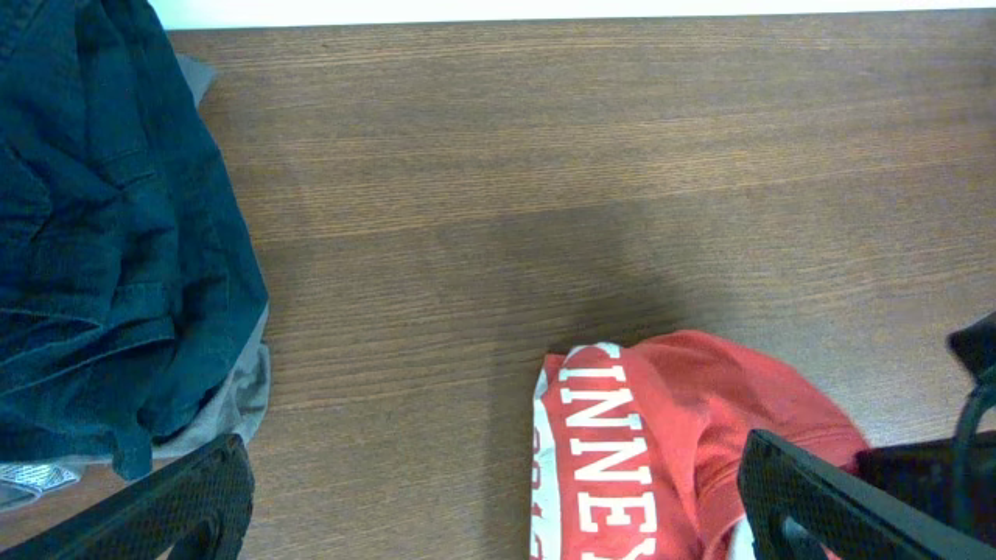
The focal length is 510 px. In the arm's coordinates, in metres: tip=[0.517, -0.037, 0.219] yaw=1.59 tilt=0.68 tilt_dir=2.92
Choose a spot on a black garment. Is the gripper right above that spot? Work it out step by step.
Black garment: pixel (133, 293)
Going straight down, the gripper lands at: (428, 407)
Gap right in the image: about -0.140 m
Gap up in the image: about 0.054 m
Image right, in the arm's axes = (cos(yaw), sin(yaw)) = (cos(1.59), sin(1.59)) = (-0.019, 1.000)
Image up, in the arm's axes = (-sin(yaw), cos(yaw)) = (-1.000, -0.019)
Move = gap right * image right + gap up * image up = -0.140 * (-0.019, 1.000) + 0.054 * (-1.000, -0.019) = (-0.051, -0.141) m
New position = tip + move = (0.517, -0.037) + (-0.051, -0.141) = (0.466, -0.178) m
Length of the move = sqrt((-0.051)^2 + (-0.141)^2) = 0.150 m
Lined up (within 0.02 m)? 0.150 >= 0.02, so no
